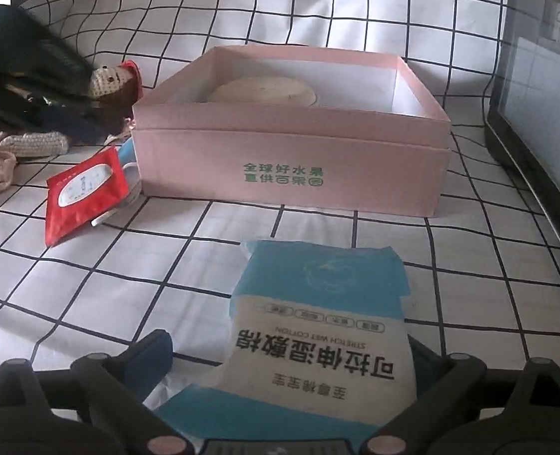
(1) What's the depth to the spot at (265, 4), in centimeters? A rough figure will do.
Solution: 39
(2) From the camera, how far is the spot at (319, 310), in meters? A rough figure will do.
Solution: 0.12
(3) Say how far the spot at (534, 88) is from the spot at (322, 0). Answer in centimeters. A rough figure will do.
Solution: 25
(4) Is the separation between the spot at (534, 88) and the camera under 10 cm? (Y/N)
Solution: N
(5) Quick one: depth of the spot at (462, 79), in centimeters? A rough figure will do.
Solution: 35
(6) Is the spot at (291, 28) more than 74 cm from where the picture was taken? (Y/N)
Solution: N
